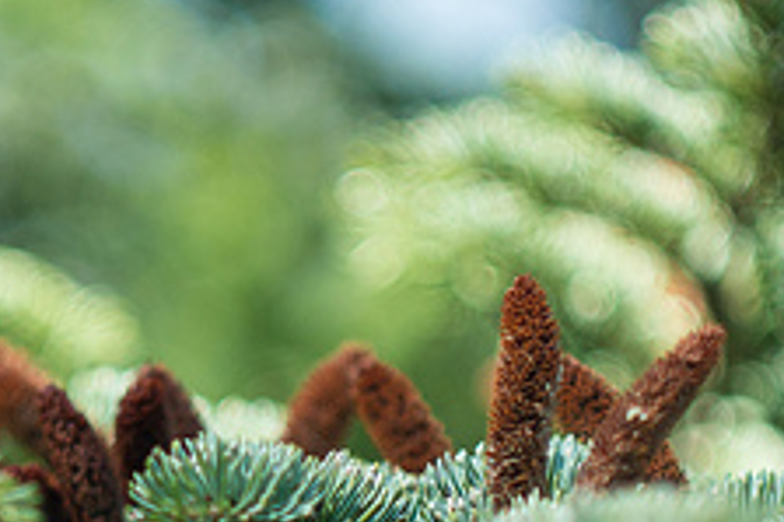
What's the camera's distance to the upright cedar cone @ x=523, y=397? Answer in centimeters. Just the number.
46.1

What's the camera's distance to pixel x=271, y=495? Answer in centimeters. Just the number.
44.7

What's the camera's distance to pixel x=106, y=509? Answer in centimeters. Just the number.
48.5

What's the camera's distance to pixel x=271, y=492? Answer in centimeters. Just the number.
44.7

